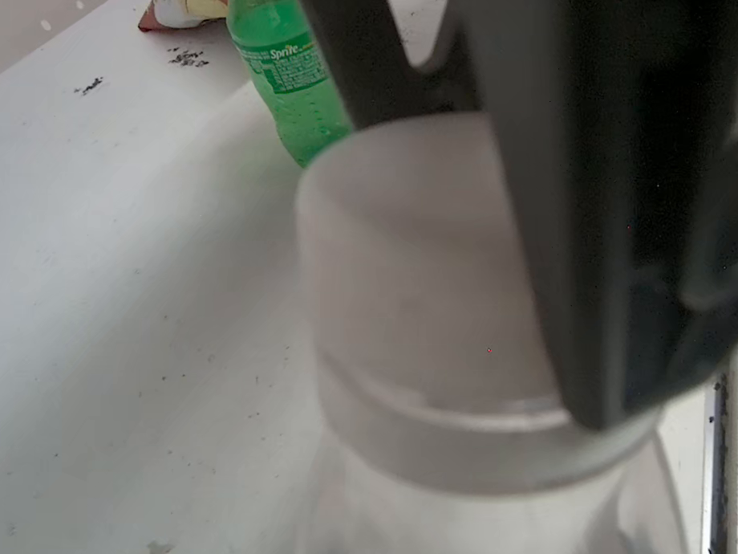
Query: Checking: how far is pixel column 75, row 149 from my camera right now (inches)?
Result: ~20.2 inches
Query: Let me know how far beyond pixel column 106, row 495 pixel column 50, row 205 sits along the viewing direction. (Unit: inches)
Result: ~6.8 inches
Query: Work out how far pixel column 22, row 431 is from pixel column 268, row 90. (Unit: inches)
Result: ~8.4 inches
